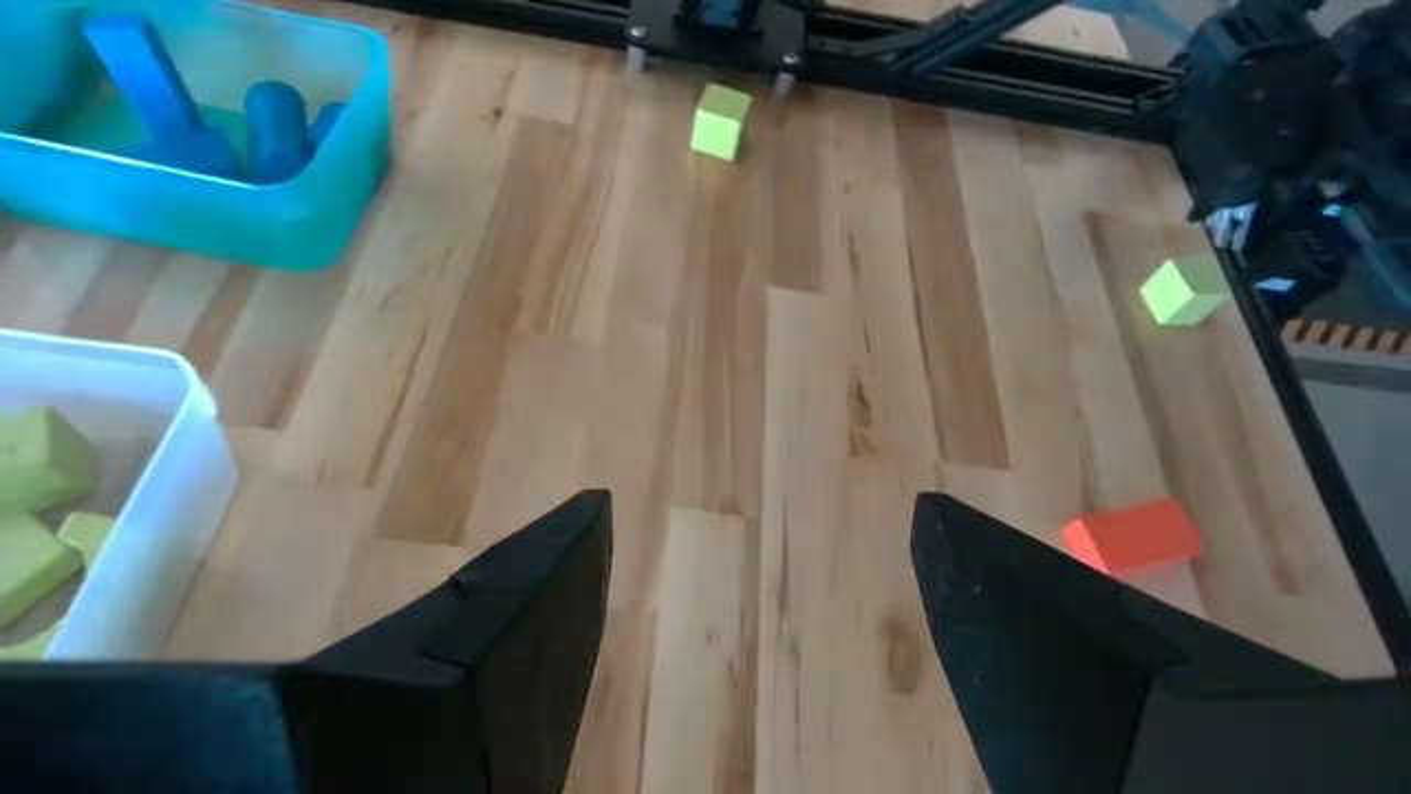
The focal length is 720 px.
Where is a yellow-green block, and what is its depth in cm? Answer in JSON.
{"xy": [1182, 290], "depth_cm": 43.3}
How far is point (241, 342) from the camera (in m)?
0.347
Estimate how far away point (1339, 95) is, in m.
0.335
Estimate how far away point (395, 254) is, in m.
0.389
